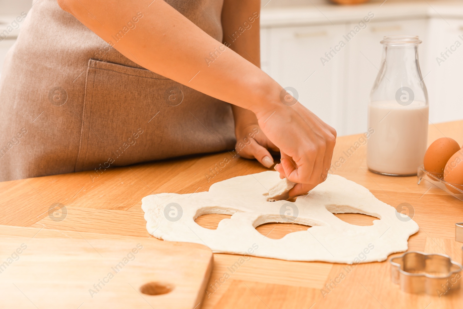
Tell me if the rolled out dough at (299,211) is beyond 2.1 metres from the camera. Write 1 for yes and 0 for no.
0
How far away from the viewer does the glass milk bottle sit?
approx. 1.077 metres
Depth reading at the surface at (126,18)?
approx. 0.871 metres
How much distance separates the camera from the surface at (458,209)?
approx. 0.958 metres
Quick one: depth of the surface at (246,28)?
approx. 1.277 metres
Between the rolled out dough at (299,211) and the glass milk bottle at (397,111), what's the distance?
approx. 0.258 metres
